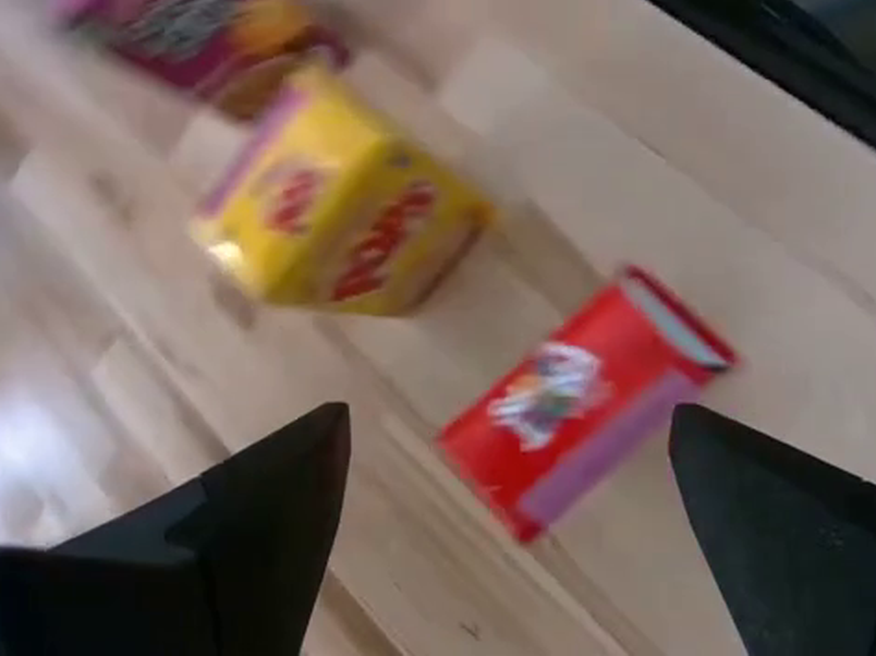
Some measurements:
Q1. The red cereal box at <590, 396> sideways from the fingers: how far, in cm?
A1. 2 cm to the right.

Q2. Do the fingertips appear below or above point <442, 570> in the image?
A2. Above.

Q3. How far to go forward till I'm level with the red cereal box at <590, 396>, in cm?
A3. 4 cm.

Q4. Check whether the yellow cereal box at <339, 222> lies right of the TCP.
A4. No.

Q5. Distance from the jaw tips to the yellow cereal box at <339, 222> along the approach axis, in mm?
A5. 96 mm.

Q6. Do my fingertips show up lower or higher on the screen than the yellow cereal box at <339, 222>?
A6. Lower.

